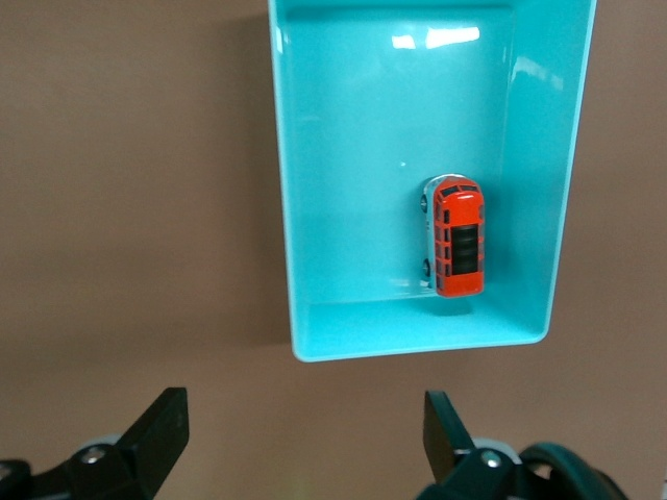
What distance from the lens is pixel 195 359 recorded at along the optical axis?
0.462 metres

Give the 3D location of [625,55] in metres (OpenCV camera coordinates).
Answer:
(0.296, -0.200, 0.408)

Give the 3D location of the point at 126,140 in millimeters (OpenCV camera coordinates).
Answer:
(-201, -107, 385)

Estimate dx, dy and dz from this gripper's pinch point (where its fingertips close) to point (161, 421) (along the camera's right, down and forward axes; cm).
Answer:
(-4.5, -0.6, -3.7)

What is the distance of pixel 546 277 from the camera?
0.365 m

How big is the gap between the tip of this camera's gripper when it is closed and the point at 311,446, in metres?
0.401

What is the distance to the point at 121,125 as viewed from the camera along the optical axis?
1.248 ft

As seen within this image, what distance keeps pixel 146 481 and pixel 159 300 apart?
0.348 m

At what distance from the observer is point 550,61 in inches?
13.39

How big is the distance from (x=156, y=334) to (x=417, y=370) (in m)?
0.309

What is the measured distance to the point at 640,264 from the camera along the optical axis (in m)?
0.482

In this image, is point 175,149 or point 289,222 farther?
point 175,149

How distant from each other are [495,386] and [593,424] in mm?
168

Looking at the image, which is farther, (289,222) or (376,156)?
(376,156)

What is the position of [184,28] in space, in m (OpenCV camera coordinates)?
(-0.137, -0.202, 0.362)

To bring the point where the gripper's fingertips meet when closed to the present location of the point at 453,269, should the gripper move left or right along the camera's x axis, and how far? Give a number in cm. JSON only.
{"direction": "right", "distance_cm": 12.8}

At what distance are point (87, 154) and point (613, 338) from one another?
0.642 meters

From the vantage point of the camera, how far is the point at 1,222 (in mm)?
396

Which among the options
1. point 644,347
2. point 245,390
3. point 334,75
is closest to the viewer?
point 334,75

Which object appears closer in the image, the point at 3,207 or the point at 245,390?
the point at 3,207

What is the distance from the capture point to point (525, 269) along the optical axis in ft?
1.306

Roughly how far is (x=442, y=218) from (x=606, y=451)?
463 mm

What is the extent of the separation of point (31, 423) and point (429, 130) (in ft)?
1.830

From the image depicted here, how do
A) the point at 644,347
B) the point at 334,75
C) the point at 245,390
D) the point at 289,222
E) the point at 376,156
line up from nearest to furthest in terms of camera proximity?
the point at 289,222, the point at 334,75, the point at 376,156, the point at 245,390, the point at 644,347

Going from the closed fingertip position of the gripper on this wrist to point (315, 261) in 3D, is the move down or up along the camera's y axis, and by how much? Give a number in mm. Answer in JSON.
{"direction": "up", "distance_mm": 49}

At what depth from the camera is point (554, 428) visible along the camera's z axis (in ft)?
1.798

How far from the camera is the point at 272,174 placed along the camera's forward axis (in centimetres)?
40.8
